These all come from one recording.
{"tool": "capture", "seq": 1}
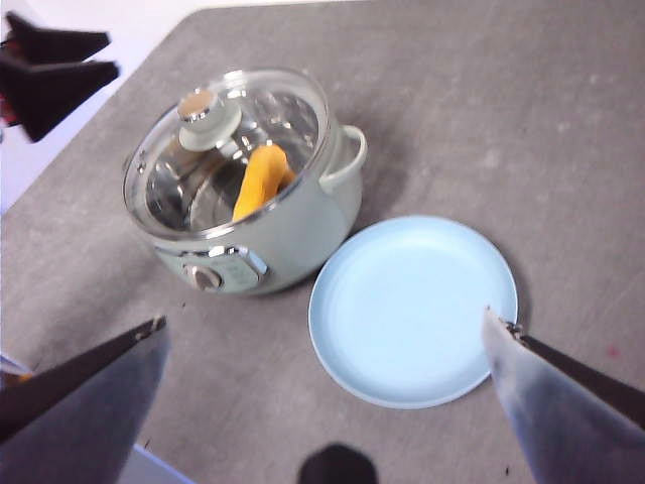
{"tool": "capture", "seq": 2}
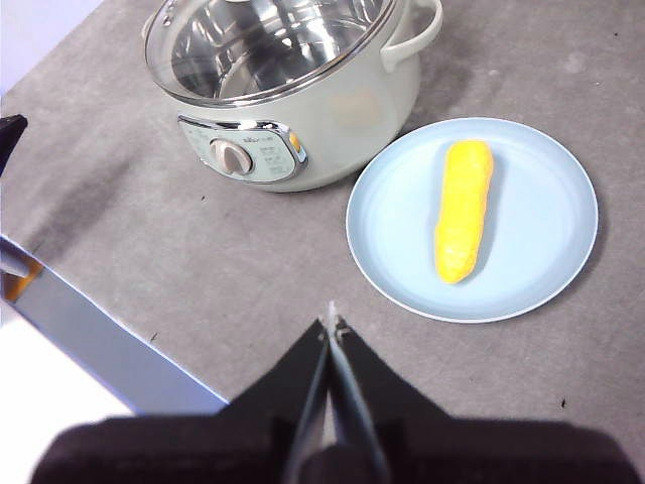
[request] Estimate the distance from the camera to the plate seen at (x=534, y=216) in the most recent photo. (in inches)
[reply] Around 15.0 inches
